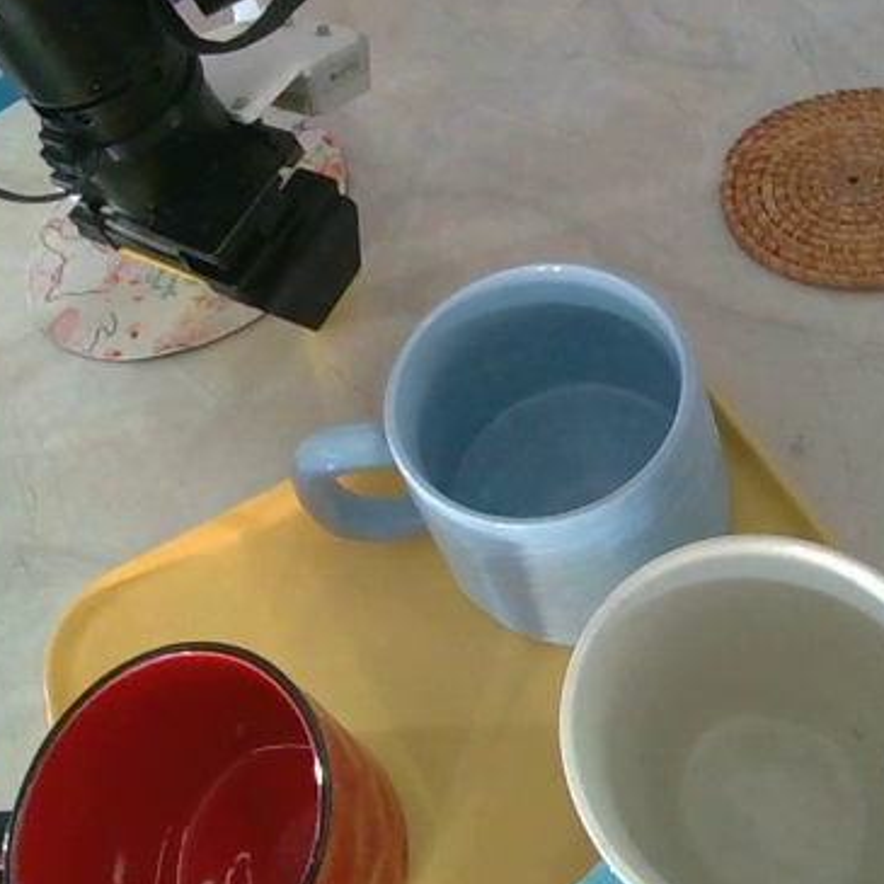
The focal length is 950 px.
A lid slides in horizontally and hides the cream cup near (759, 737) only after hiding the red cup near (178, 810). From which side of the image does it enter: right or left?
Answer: left
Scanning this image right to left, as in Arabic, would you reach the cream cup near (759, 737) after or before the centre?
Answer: before
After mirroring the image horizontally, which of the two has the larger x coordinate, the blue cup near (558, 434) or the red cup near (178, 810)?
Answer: the red cup
